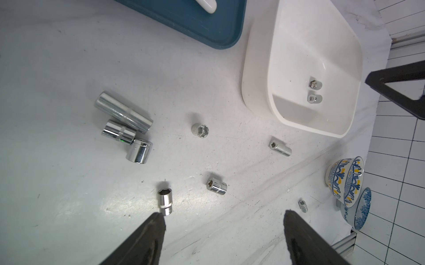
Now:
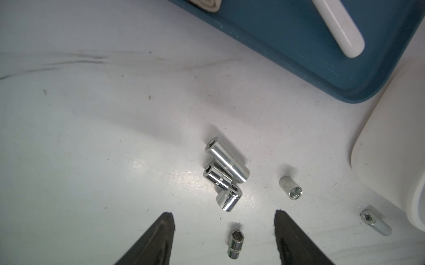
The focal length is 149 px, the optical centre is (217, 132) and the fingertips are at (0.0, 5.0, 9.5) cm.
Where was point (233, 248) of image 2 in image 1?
[164, 204]
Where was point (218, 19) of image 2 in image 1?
out of view
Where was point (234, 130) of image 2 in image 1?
[127, 85]
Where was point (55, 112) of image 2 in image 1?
out of view
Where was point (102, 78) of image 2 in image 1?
out of view
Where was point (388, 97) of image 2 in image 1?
[249, 43]
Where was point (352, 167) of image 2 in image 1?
[247, 106]
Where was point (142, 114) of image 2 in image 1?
out of view
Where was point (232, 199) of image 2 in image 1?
[144, 150]
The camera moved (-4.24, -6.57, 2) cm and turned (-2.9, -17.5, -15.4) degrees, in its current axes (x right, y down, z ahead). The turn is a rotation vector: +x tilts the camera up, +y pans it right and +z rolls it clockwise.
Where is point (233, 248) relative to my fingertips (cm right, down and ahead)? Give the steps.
Match in image 1: (164, 204)
Lens distortion: small
Corrected for the turn = (164, 204) rotated by (2.9, 17.5, 15.4) degrees = (197, 181)
Disparity in y = 181 - 248 = -67 px
Pixels from centre = 181 - 132 = 49 px
Depth = (focal length × move down - pixels from centre × move ahead) / disparity = (149 × (-6.57) - 49 × 2) / (-67) = (-978.93 - 98) / (-67) = -1076.93 / (-67) = 16.1 cm
Right of the camera ≈ 1.7 cm
Down from the camera ≈ 11.8 cm
From the fingertips = (right, down, depth) - fingertips = (1.7, 11.8, 16.1) - (0.0, 5.0, 9.5) = (1.7, 6.8, 6.6) cm
Between the fingers? no
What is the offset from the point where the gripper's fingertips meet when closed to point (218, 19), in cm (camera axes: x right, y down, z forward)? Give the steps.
Match in image 1: out of view, so can't triangulate
Estimated depth ≈ 11.2 cm
Right of the camera ≈ 0.1 cm
Down from the camera ≈ -8.0 cm
From the fingertips = (right, down, depth) - fingertips = (0.1, -8.0, 11.2) - (0.0, 5.0, 9.5) = (0.1, -13.0, 1.7) cm
Between the fingers? no
